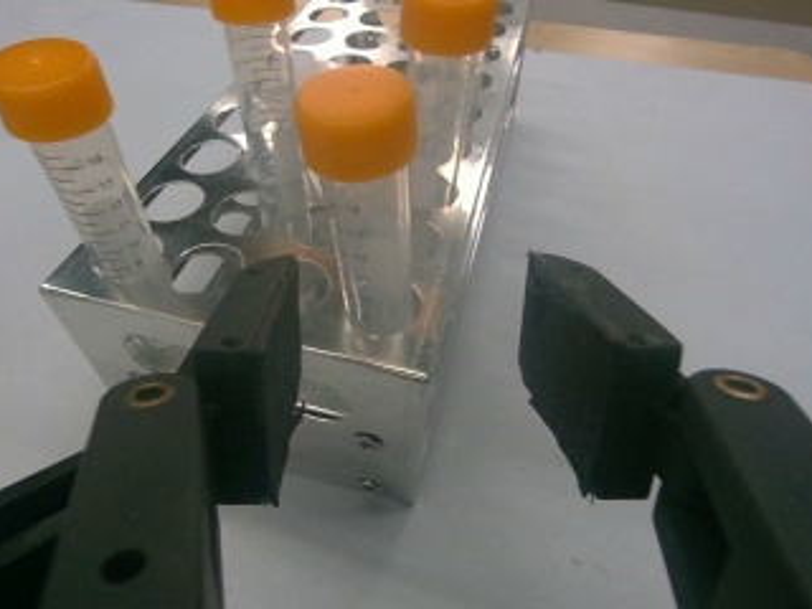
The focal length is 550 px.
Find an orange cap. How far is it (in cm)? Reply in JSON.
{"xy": [46, 85], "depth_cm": 10.0}
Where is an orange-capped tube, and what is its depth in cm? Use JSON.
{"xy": [356, 110], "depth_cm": 9.1}
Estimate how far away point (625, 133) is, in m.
0.32
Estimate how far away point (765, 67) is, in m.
0.41
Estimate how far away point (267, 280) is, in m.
0.09
